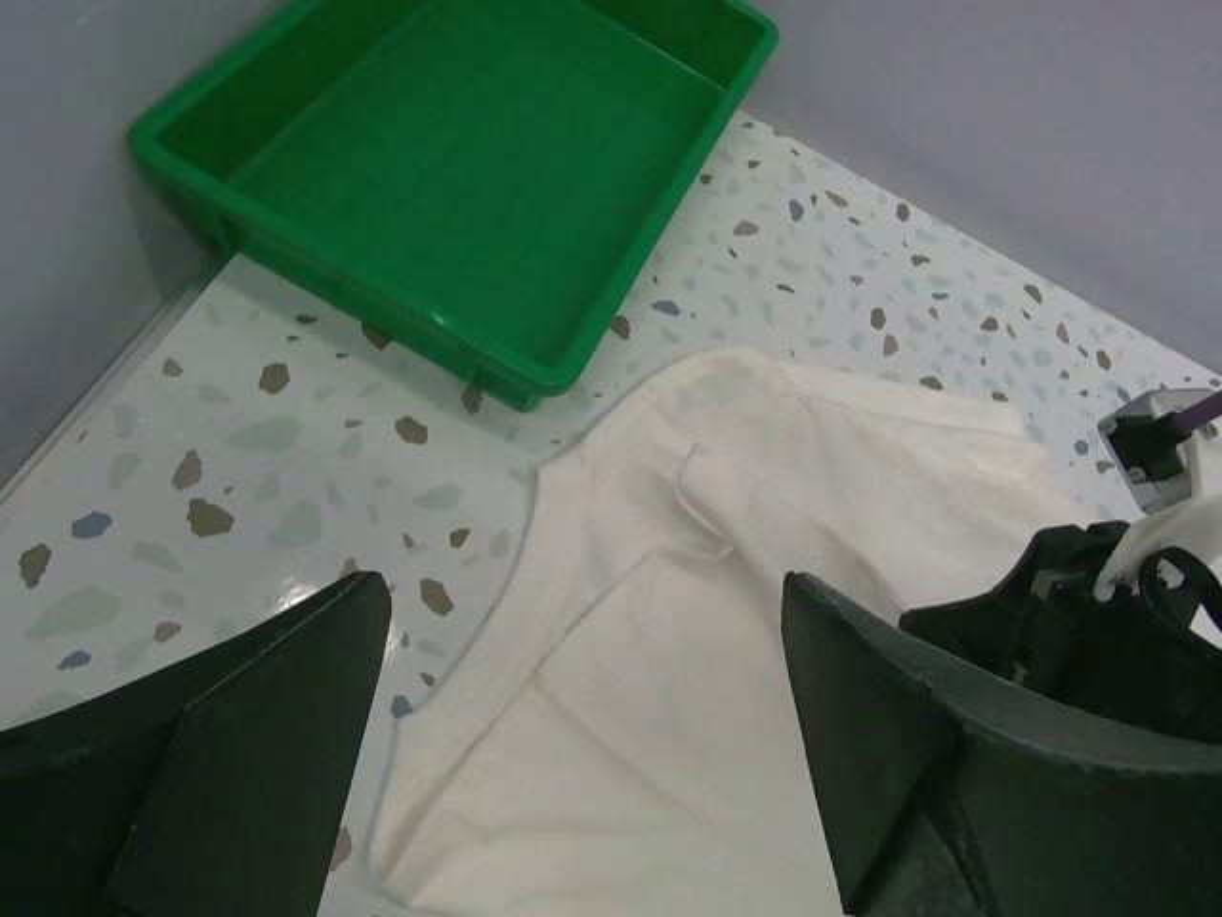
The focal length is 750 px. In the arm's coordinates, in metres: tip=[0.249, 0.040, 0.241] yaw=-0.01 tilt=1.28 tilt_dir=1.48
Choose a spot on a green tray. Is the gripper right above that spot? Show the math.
Green tray: at (464, 170)
Spot straight below the gripper: (465, 711)
Error right in the picture ≈ -0.029 m
Error up in the picture ≈ 0.334 m
Picture right, in the arm's axes = (cos(yaw), sin(yaw)) = (cos(-0.01), sin(-0.01)) = (1.000, -0.010)
Picture up, in the arm's axes = (-sin(yaw), cos(yaw)) = (0.010, 1.000)
Move = error right * picture right + error up * picture up = -0.029 * (1.000, -0.010) + 0.334 * (0.010, 1.000) = (-0.026, 0.334) m
Goal = tip + move = (0.249, 0.040) + (-0.026, 0.334) = (0.223, 0.374) m
Length of the move = sqrt((-0.026)^2 + 0.334^2) = 0.335 m
Lined up (within 0.02 m)? 0.335 >= 0.02, so no
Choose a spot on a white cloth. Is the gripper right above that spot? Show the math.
White cloth: at (604, 763)
Spot straight below the gripper: (465, 711)
Error right in the picture ≈ 0.069 m
Error up in the picture ≈ -0.021 m
Picture right, in the arm's axes = (cos(yaw), sin(yaw)) = (cos(-0.01), sin(-0.01)) = (1.000, -0.010)
Picture up, in the arm's axes = (-sin(yaw), cos(yaw)) = (0.010, 1.000)
Move = error right * picture right + error up * picture up = 0.069 * (1.000, -0.010) + (-0.021) * (0.010, 1.000) = (0.069, -0.022) m
Goal = tip + move = (0.249, 0.040) + (0.069, -0.022) = (0.318, 0.018) m
Length of the move = sqrt(0.069^2 + (-0.022)^2) = 0.072 m
Lined up (within 0.02 m)? 0.072 >= 0.02, so no
